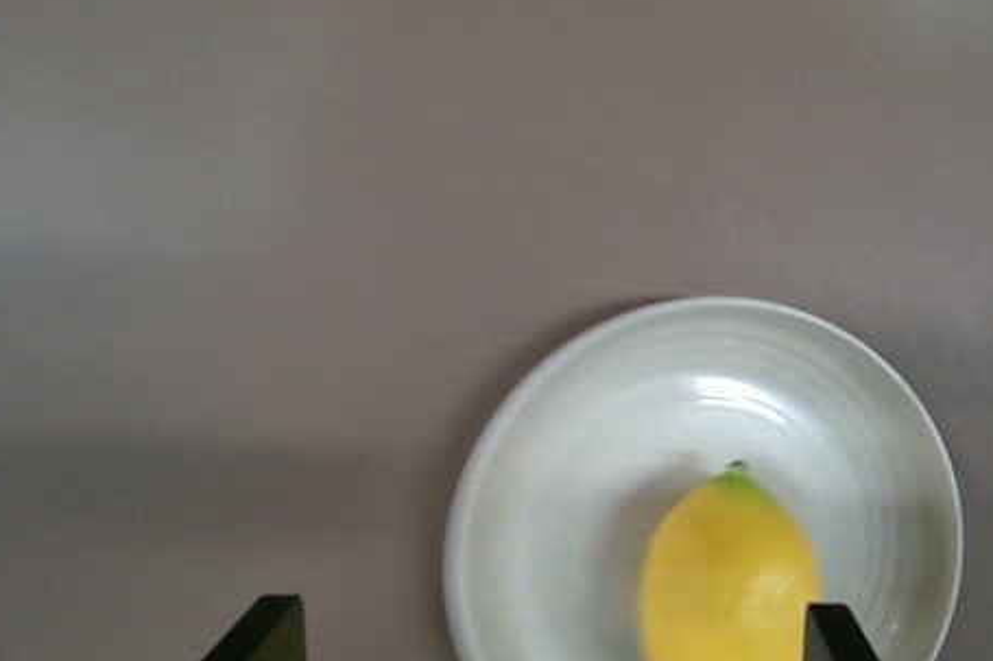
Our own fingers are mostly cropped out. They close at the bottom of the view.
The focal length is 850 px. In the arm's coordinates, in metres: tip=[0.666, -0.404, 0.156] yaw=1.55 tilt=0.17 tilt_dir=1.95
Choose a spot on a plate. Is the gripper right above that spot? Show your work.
Plate: at (557, 489)
Going straight down, the gripper lands at: (519, 483)
Offset right in the picture ≈ 0.014 m
Offset up in the picture ≈ -0.005 m
Picture right, in the arm's axes = (cos(yaw), sin(yaw)) = (cos(1.55), sin(1.55)) = (0.021, 1.000)
Picture up, in the arm's axes = (-sin(yaw), cos(yaw)) = (-1.000, 0.021)
Move = offset right × picture right + offset up × picture up = 0.014 × (0.021, 1.000) + (-0.005) × (-1.000, 0.021) = (0.005, 0.014) m
New position = tip + move = (0.666, -0.404) + (0.005, 0.014) = (0.671, -0.390) m
Distance to move = √(0.005² + 0.014²) = 0.015 m
Lined up (within 0.02 m)? 0.015 < 0.02, so yes
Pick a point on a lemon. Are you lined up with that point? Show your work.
Lemon: at (730, 596)
Going straight down, the gripper lands at: (519, 483)
Offset right in the picture ≈ 0.066 m
Offset up in the picture ≈ -0.032 m
Picture right, in the arm's axes = (cos(yaw), sin(yaw)) = (cos(1.55), sin(1.55)) = (0.021, 1.000)
Picture up, in the arm's axes = (-sin(yaw), cos(yaw)) = (-1.000, 0.021)
Move = offset right × picture right + offset up × picture up = 0.066 × (0.021, 1.000) + (-0.032) × (-1.000, 0.021) = (0.033, 0.065) m
New position = tip + move = (0.666, -0.404) + (0.033, 0.065) = (0.699, -0.339) m
Distance to move = √(0.033² + 0.065²) = 0.073 m
Lined up (within 0.02 m)? 0.073 ≥ 0.02, so no
